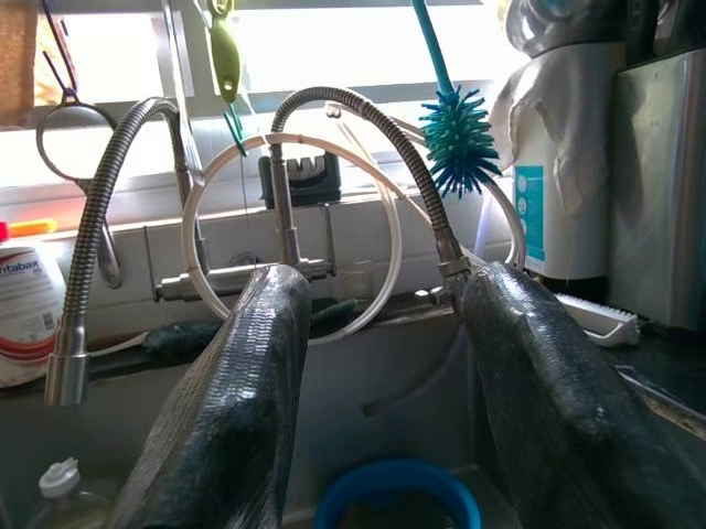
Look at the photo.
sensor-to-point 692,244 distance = 34.6 centimeters
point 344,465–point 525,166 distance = 39.5 centimeters
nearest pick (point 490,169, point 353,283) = point 490,169
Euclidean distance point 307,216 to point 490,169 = 21.0 centimeters
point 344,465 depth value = 51.2 centimeters
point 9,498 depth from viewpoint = 41.7 centimeters
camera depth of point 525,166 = 47.2 centimeters
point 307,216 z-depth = 48.5 centimeters
